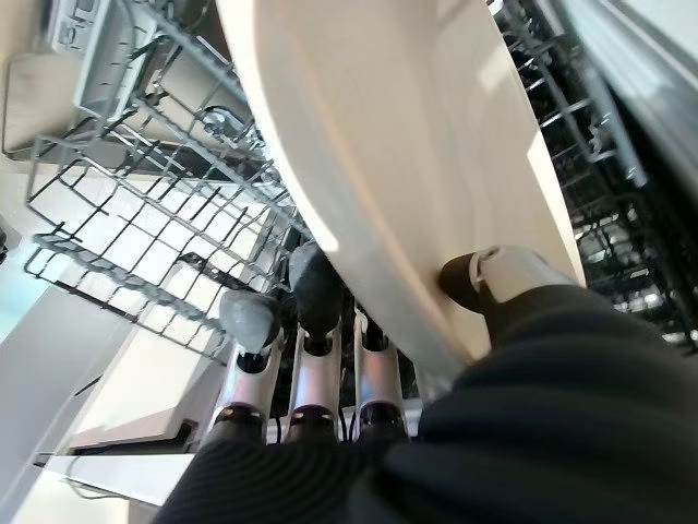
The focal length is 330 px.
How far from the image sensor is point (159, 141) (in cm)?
40.8

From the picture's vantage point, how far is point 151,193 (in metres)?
0.467

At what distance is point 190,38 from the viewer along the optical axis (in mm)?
240

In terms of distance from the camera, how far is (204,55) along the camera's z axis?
0.798 feet

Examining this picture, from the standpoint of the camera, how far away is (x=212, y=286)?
1.818ft

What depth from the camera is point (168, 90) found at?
0.329 meters

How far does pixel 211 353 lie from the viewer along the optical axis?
507 millimetres

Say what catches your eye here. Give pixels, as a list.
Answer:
- grey coated-wire dishwasher basket (141, 218)
- round cream ceramic plate (416, 164)

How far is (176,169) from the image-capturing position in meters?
0.443

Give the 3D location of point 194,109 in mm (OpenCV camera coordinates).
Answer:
(-152, -162, 349)

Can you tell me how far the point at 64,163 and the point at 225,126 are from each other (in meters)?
0.246

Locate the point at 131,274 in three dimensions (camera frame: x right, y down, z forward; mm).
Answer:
(-256, 11, 408)
